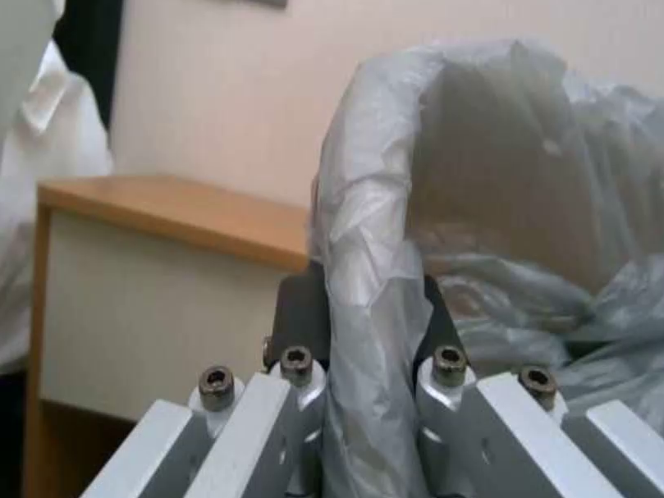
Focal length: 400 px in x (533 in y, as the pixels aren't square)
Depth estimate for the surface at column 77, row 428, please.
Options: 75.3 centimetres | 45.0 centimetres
45.0 centimetres

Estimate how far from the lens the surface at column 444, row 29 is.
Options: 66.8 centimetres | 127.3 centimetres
66.8 centimetres

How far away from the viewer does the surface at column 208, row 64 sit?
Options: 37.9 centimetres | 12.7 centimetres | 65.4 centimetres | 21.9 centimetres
65.4 centimetres

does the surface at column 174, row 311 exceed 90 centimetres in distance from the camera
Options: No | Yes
No

